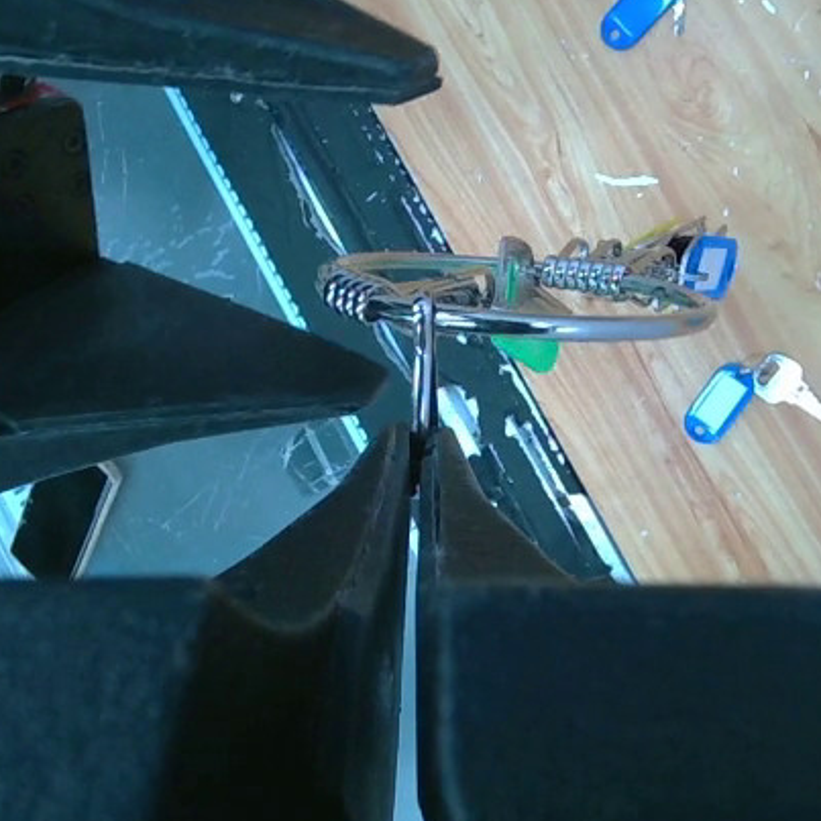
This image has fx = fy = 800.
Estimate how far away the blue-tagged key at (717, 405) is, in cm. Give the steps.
True size ≈ 4.9 cm
Edge pixels: (693, 439), (747, 367)
Size in the image = √((747 - 693)² + (439 - 367)²) = 90 px
Distance = focal length × true size / size in the image = 800 × 4.9 / 90 = 43.6 cm
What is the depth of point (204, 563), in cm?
62.2
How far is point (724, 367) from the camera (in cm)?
42.4
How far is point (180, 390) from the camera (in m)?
0.144
